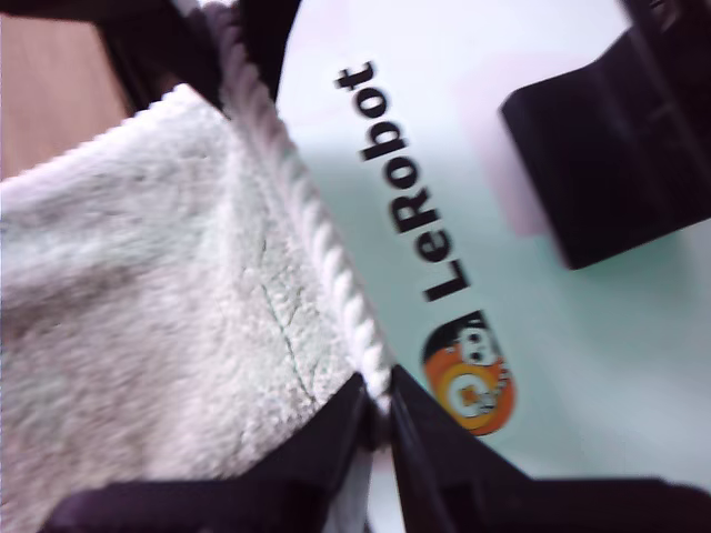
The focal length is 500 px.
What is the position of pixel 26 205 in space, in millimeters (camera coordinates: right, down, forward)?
(-122, -24, 183)

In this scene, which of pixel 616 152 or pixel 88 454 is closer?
pixel 88 454

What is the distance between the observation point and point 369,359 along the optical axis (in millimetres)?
118

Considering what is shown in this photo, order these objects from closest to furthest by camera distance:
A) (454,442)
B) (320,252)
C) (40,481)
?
(454,442)
(320,252)
(40,481)

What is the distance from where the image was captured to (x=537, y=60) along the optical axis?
0.24 meters

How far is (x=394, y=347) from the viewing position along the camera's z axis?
0.21 meters

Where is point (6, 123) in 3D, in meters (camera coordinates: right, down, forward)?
(-0.144, -0.060, 0.203)

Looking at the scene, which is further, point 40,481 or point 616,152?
point 616,152

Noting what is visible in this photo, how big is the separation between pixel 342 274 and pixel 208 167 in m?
0.09

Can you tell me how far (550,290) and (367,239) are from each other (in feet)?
0.28

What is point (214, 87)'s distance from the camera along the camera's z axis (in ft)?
0.43

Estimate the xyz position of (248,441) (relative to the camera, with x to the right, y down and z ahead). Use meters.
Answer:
(-0.040, 0.059, 0.176)

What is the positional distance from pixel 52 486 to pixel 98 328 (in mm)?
56

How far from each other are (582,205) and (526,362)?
2.74 inches

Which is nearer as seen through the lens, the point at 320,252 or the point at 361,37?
the point at 320,252

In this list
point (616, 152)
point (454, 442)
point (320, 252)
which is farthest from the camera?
point (616, 152)

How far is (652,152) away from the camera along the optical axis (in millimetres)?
208

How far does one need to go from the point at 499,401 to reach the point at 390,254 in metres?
0.08

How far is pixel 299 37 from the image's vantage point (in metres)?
0.23

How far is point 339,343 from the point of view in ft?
0.56

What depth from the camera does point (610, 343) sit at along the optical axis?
22.1 cm

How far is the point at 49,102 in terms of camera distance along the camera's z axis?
0.680 feet

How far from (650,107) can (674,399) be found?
0.410 feet
